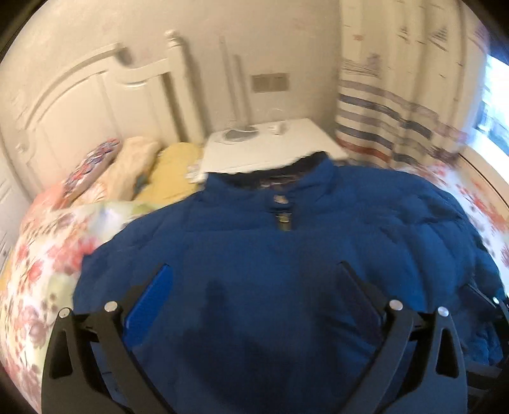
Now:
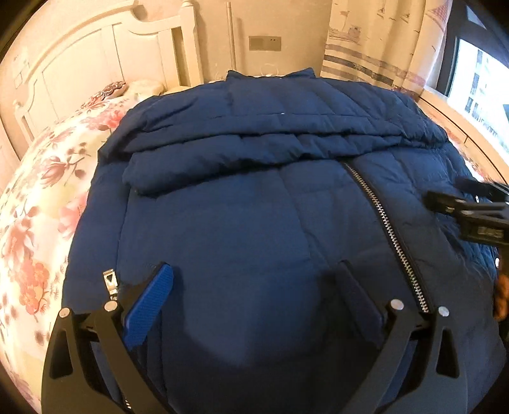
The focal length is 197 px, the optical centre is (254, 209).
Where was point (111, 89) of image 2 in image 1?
[102, 152]
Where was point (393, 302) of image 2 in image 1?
on the gripper
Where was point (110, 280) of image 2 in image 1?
out of view
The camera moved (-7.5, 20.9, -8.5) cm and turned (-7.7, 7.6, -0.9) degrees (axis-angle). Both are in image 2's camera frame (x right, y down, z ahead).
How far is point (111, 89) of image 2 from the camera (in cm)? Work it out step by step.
Match in image 1: (102, 152)
Lens distortion: too large to triangulate
Estimated depth: about 58.2 cm
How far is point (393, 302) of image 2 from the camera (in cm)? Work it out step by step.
Match in image 1: it moves with the camera, so can't triangulate
Estimated depth: about 6.1 cm
